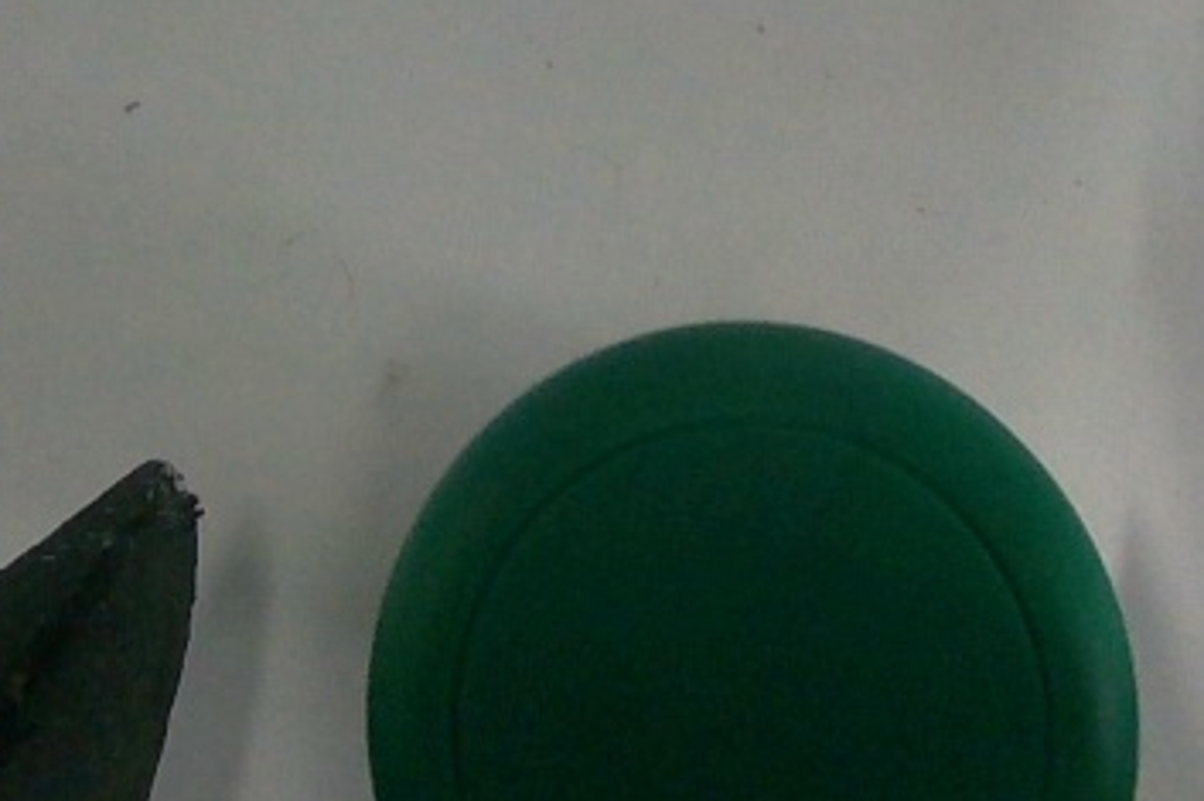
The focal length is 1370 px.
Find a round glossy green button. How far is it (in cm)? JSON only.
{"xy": [755, 703], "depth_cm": 7.7}
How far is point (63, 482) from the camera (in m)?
0.15
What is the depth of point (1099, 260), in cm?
15.0
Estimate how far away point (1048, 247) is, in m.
0.15
